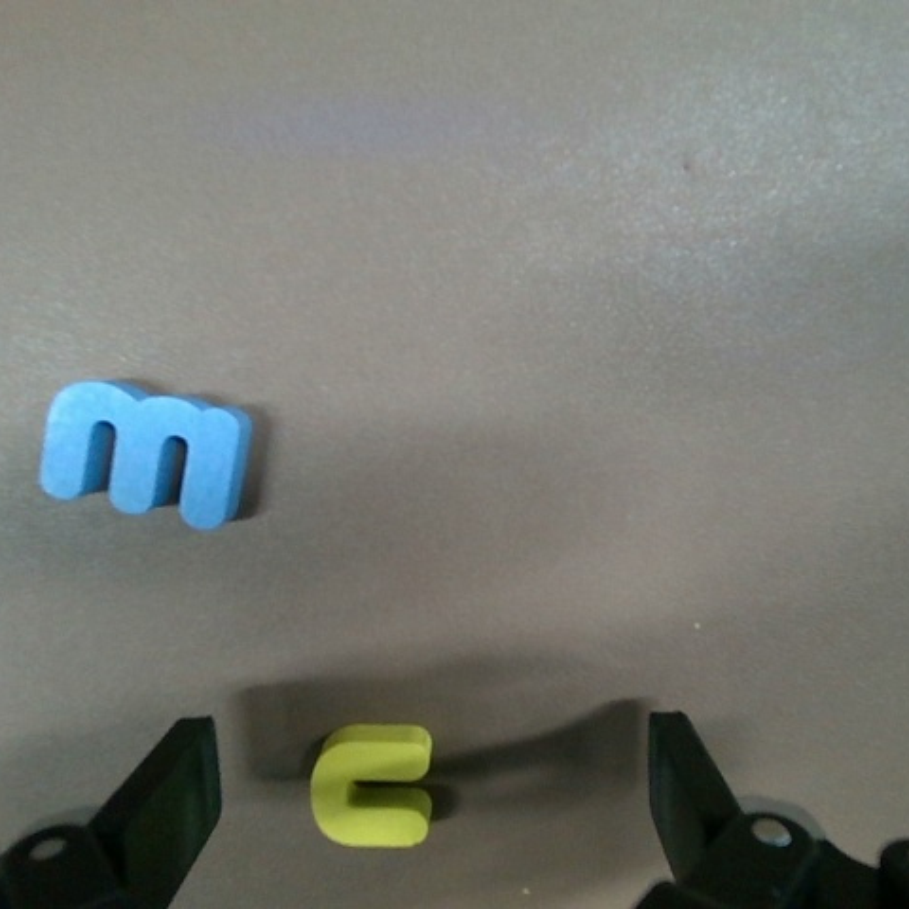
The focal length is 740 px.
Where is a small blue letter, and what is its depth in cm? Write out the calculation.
Position in the image: (89, 411)
Endpoints: (47, 431), (243, 474)
Span in the image = √((243 − 47)² + (474 − 431)²) = 201 px
Physical span ≈ 3.8 cm
Depth = focal length × physical span ÷ span in the image = 740 × 3.8 ÷ 201 = 14.0 cm
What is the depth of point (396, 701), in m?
0.155
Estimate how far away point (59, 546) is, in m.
0.151
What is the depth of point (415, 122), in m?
0.140
